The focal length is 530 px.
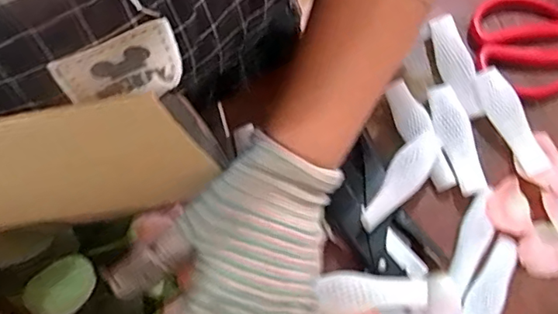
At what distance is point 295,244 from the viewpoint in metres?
0.302

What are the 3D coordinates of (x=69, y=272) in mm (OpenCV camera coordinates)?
(-119, 66, 321)

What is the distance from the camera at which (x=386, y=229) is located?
382mm

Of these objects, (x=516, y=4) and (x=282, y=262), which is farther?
(x=516, y=4)

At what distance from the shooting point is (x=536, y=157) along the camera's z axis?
39.7 centimetres

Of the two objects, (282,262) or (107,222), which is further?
(107,222)

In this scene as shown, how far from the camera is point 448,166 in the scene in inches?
15.94

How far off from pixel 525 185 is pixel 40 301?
13.40 inches

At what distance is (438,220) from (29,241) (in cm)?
27.9

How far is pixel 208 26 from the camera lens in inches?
8.68

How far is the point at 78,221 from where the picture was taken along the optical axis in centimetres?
35.0

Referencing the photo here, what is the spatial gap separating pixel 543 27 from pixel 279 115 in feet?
0.927

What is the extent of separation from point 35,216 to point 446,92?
0.309 meters

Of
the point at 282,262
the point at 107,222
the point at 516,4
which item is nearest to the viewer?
the point at 282,262

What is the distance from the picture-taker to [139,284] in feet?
1.030

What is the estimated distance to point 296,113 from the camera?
0.999 feet

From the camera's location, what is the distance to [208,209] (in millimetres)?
306

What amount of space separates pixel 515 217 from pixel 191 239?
0.791 feet

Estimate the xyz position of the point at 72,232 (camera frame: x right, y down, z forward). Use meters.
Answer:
(-0.130, 0.047, 0.353)

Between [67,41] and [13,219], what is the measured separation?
0.555 ft

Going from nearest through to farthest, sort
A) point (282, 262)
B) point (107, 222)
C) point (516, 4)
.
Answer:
1. point (282, 262)
2. point (107, 222)
3. point (516, 4)

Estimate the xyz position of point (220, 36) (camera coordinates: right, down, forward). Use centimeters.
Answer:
(-2.5, -5.3, 23.1)
